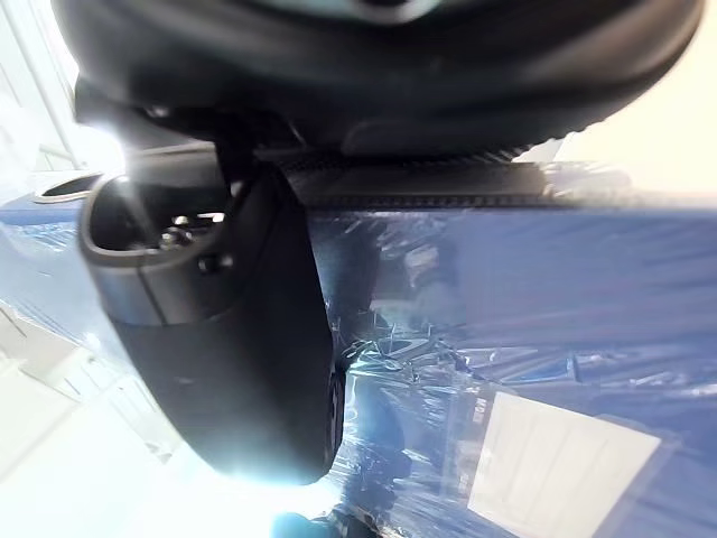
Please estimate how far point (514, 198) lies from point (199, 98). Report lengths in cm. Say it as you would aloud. Six centimetres
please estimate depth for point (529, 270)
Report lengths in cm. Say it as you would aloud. Seven centimetres
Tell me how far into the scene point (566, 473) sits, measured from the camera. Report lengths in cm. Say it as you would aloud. Eleven centimetres
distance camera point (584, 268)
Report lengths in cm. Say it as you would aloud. Six centimetres
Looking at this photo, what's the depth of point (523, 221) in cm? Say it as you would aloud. Six centimetres
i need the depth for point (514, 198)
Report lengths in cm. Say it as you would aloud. Seven centimetres
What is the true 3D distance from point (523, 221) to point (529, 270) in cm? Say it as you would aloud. One centimetre
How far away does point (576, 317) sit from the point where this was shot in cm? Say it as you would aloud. Seven centimetres
